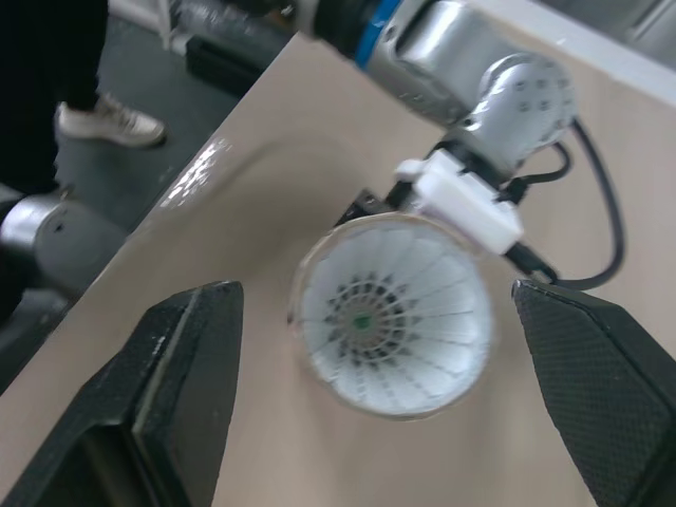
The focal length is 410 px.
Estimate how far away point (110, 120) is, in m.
1.095
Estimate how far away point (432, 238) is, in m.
0.186
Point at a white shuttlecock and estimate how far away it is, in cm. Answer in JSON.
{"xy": [393, 322], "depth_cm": 21.1}
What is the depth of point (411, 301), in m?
0.205
